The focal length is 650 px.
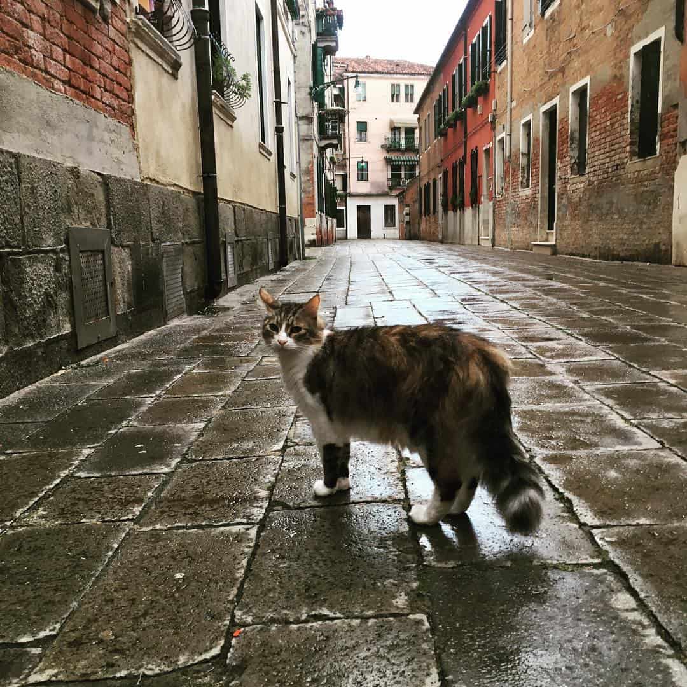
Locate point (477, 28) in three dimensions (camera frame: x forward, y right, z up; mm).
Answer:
(22641, 4678, 11011)

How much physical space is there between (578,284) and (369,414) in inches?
266

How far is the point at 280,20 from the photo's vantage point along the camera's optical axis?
14898mm

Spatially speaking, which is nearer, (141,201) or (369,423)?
(369,423)

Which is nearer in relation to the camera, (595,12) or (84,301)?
(84,301)

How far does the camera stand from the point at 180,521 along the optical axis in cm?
197

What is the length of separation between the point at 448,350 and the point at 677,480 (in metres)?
0.96

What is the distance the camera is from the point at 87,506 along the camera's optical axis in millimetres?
2098

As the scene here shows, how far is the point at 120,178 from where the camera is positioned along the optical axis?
493 centimetres

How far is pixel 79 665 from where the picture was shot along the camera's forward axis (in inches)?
52.2

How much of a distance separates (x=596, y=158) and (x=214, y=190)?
8.49 m

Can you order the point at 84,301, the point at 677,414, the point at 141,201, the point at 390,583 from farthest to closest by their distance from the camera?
1. the point at 141,201
2. the point at 84,301
3. the point at 677,414
4. the point at 390,583

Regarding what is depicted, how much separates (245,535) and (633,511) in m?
1.14

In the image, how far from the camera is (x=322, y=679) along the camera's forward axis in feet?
4.10

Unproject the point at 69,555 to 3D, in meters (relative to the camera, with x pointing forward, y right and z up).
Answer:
(1.79, -0.76, -0.58)

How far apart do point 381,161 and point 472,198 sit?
34.9 meters

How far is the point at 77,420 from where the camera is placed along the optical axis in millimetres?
3053

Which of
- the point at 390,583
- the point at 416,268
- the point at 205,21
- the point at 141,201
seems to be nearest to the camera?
the point at 390,583

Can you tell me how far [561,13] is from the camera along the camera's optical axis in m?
14.1

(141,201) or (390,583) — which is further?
(141,201)

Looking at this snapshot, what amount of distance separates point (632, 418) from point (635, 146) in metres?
9.90

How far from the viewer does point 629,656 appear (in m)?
1.28

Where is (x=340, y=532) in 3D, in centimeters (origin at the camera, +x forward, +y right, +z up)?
(188, -1, -55)
